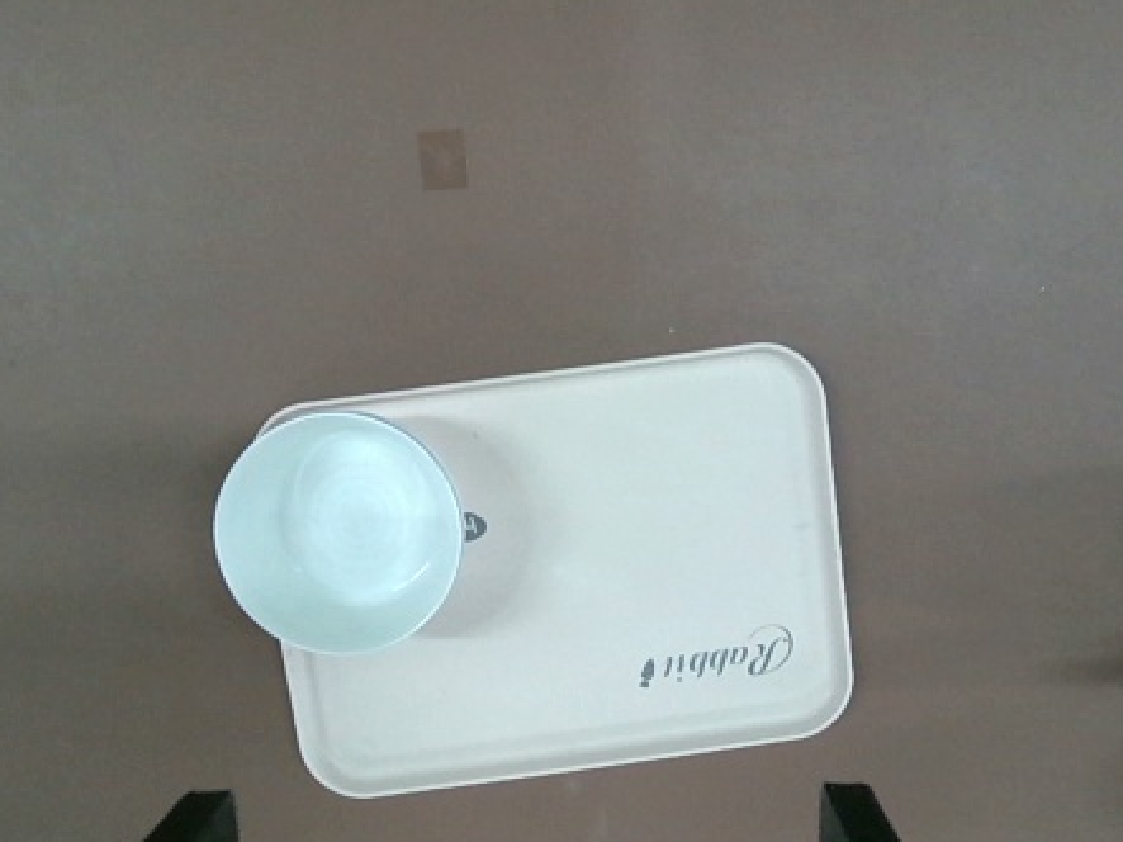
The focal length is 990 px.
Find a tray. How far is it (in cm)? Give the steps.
Location: (647, 607)
Edge pixels: (534, 376), (585, 766)
Size in the image = √((585 − 534)² + (766 − 376)²) = 393 px
Real size ≈ 21.8 cm
Distance = focal length × real size / size in the image = 990 × 21.8 / 393 = 54.9 cm
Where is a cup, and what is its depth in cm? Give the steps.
Location: (343, 526)
Edge pixels: (251, 445), (425, 619)
Size in the image = √((425 − 251)² + (619 − 445)²) = 246 px
Real size ≈ 11.9 cm
Distance = focal length × real size / size in the image = 990 × 11.9 / 246 = 47.9 cm
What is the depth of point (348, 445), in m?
0.499
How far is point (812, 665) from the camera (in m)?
0.542
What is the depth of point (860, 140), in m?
0.512
